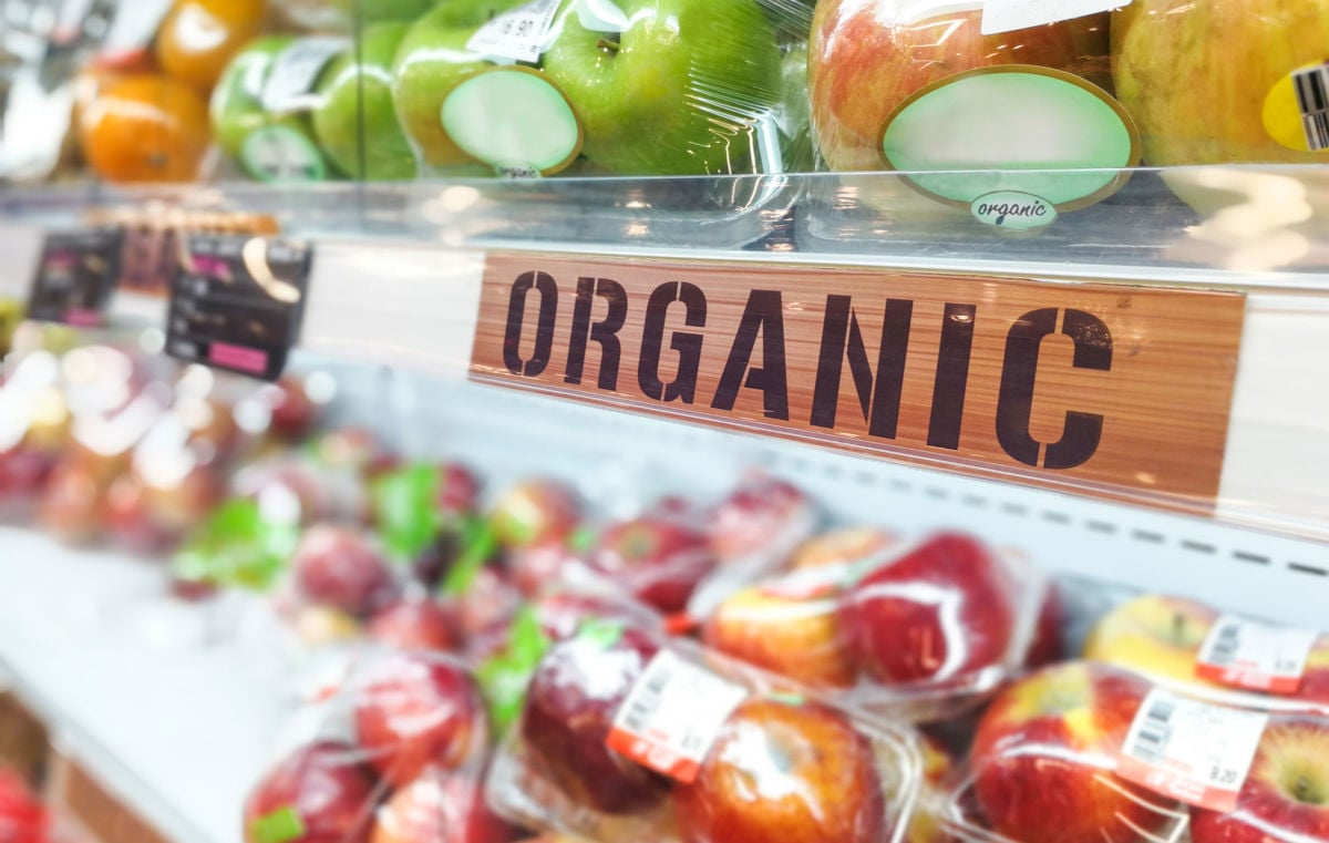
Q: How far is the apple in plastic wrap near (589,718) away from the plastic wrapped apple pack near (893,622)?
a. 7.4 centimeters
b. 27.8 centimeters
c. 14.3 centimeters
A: c. 14.3 centimeters
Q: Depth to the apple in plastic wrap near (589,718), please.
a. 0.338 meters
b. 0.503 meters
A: b. 0.503 meters
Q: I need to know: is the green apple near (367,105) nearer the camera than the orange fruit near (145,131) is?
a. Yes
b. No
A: a. Yes
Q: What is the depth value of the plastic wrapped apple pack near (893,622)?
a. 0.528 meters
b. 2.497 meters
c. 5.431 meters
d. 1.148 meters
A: a. 0.528 meters
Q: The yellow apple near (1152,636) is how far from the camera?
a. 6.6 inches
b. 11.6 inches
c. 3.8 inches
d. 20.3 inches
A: d. 20.3 inches
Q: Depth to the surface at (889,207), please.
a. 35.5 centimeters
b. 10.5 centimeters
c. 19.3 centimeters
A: a. 35.5 centimeters
